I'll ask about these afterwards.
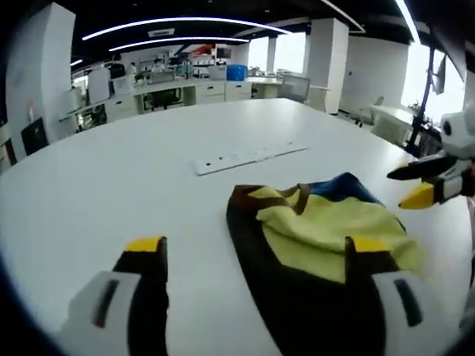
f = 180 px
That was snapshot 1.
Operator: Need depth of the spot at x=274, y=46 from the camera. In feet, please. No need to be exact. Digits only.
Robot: 16
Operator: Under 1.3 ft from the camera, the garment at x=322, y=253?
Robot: yes
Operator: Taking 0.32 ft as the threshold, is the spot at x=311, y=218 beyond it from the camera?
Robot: yes
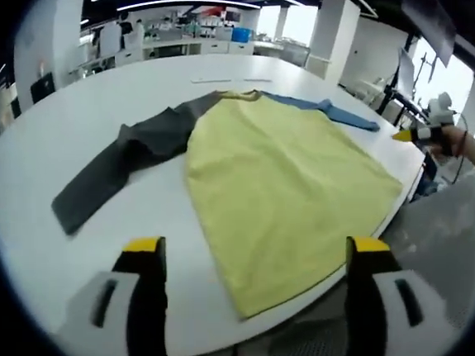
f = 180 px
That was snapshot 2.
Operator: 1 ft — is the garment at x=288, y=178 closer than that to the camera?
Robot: yes
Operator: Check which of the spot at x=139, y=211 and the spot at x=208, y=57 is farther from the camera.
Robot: spot at x=208, y=57
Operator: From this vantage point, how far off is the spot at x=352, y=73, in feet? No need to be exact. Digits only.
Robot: 12
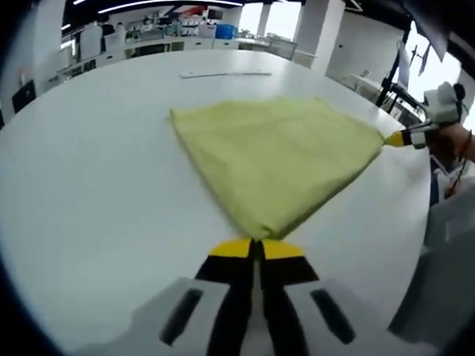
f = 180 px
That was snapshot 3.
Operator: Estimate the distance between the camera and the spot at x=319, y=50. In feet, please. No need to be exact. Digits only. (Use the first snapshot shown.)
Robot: 10
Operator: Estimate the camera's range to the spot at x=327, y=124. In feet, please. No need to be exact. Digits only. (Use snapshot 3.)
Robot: 1
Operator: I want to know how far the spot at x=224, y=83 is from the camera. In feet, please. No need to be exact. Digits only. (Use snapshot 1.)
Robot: 7
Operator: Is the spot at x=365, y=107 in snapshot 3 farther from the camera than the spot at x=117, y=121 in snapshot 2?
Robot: yes
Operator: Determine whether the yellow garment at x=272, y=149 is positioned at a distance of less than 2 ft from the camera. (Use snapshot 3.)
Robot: yes
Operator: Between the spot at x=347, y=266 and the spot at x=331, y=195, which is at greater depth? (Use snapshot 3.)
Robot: spot at x=331, y=195
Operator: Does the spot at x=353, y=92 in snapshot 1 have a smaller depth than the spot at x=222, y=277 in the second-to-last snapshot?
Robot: no
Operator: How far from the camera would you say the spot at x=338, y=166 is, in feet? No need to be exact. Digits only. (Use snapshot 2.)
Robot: 1
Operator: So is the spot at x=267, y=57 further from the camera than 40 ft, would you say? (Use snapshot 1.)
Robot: no
